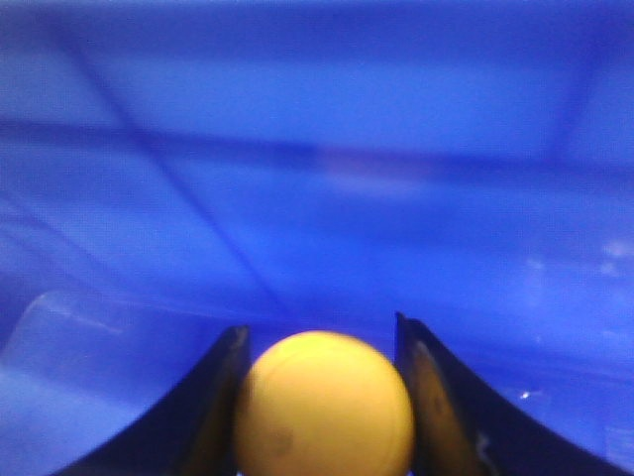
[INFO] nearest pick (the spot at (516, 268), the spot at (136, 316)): the spot at (516, 268)
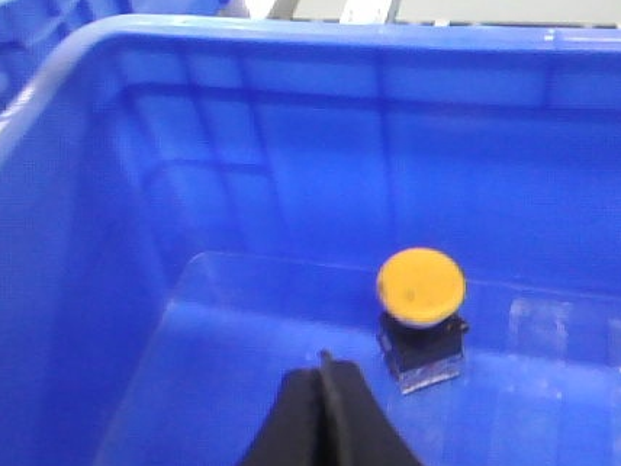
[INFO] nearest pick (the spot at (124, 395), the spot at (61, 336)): the spot at (61, 336)
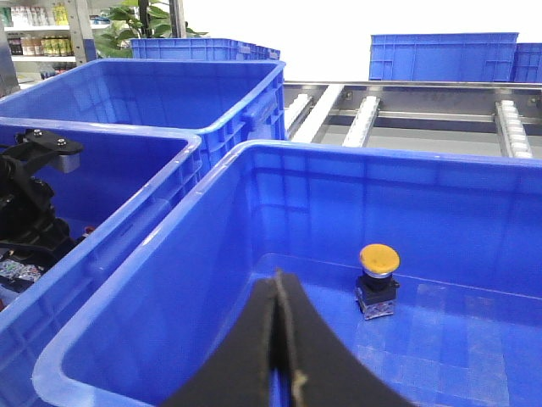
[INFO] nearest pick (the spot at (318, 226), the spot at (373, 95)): the spot at (318, 226)
